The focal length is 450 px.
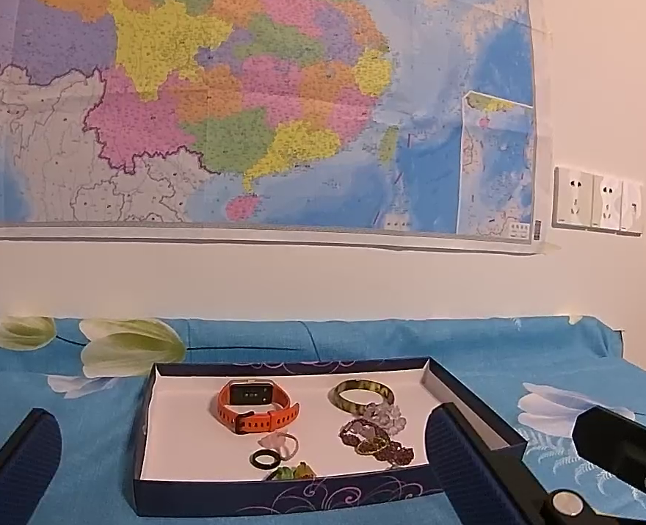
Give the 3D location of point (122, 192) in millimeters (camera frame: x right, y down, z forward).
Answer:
(-222, -81, 466)

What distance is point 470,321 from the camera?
1.966 ft

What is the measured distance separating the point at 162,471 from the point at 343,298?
31.8 cm

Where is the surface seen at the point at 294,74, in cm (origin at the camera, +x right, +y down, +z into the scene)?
(-2.6, -21.6, 48.9)

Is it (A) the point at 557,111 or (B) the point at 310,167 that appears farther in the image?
(A) the point at 557,111

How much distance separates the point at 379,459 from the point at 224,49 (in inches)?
17.56

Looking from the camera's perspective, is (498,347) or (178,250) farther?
(498,347)

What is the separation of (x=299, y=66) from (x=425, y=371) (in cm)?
37.3

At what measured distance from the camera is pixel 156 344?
18.94 inches

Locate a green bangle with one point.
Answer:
[361, 394]

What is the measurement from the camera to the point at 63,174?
44.5 cm

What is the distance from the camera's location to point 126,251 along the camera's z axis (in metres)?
0.479

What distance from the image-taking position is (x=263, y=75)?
0.482 metres

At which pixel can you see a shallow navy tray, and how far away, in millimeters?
[290,499], 266 millimeters

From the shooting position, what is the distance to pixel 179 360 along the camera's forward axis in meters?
0.486

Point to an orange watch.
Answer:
[257,407]

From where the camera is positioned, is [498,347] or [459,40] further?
[498,347]

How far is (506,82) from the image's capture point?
56.5 centimetres

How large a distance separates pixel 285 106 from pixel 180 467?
15.34 inches

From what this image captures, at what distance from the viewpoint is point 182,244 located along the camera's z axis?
494 mm
